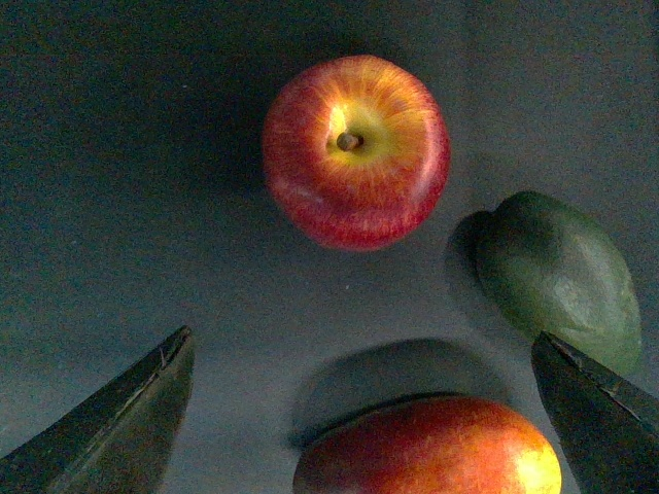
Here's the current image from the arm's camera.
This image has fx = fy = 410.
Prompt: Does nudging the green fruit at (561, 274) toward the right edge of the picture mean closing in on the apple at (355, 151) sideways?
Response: no

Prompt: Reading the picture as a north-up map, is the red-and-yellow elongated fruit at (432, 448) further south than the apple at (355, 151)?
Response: yes

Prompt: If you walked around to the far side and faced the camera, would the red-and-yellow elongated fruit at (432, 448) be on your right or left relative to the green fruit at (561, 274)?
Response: right

